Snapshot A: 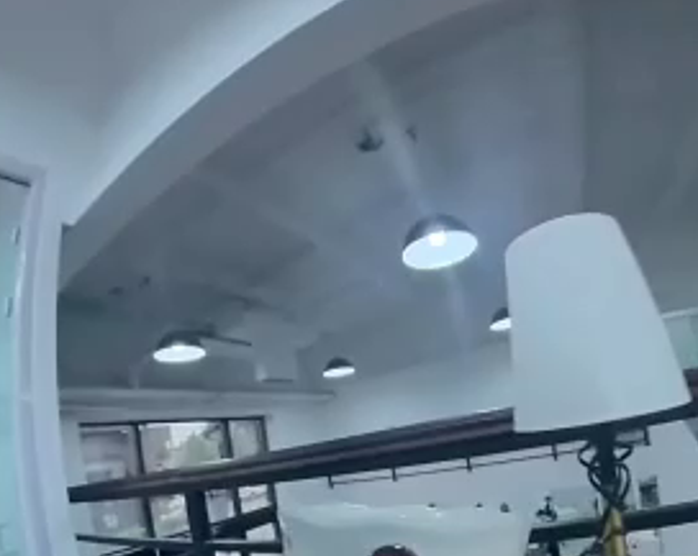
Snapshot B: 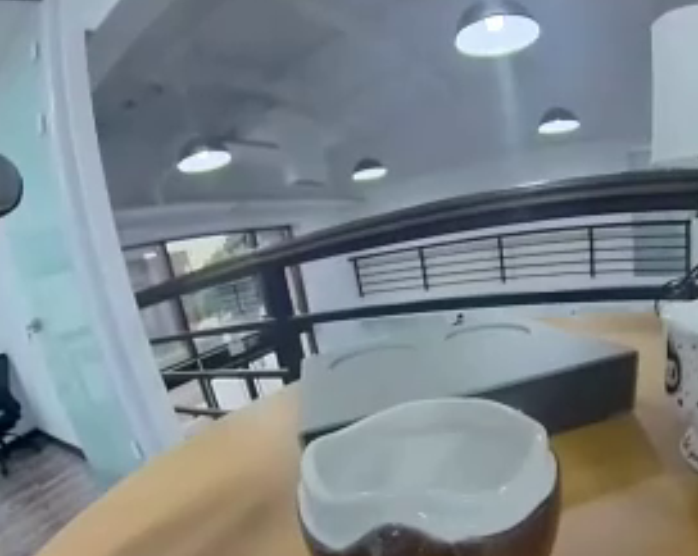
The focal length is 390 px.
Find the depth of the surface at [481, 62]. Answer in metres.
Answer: 4.80 meters
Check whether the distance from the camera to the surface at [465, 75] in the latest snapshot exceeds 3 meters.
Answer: yep
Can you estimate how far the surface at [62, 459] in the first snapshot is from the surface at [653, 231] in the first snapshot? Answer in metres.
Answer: 6.48 meters
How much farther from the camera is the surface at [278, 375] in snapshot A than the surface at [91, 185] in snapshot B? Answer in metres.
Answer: 3.27 meters
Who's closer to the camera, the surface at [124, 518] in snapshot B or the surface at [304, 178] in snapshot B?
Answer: the surface at [124, 518] in snapshot B
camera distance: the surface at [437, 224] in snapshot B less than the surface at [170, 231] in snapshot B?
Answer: yep
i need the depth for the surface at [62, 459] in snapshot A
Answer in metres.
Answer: 1.24 meters
